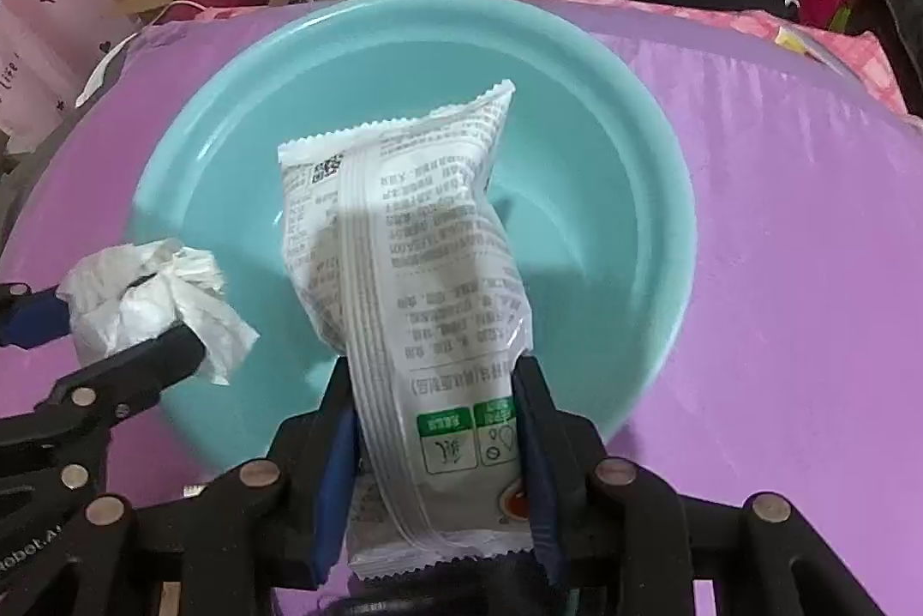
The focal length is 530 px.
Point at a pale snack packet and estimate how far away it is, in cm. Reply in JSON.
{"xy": [402, 270], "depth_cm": 10.9}
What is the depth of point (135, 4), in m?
0.894
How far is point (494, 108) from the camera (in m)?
0.136
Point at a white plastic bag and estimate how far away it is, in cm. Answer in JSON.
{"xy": [126, 293], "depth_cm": 14.6}
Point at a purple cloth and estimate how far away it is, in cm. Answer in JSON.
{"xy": [844, 367], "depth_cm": 23.0}
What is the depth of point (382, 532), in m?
0.105
